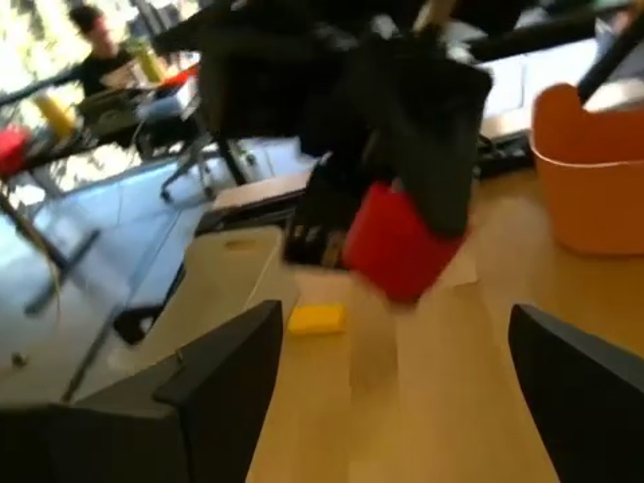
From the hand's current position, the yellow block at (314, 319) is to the left.
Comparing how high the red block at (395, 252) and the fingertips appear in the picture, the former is higher.
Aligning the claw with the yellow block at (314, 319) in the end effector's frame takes 5.4 centimeters to the left and 18.6 centimeters down.
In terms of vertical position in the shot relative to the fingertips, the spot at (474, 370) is further down.
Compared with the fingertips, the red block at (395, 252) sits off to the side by 0.5 centimeters to the right.
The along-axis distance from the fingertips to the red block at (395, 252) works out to 4.8 centimeters.
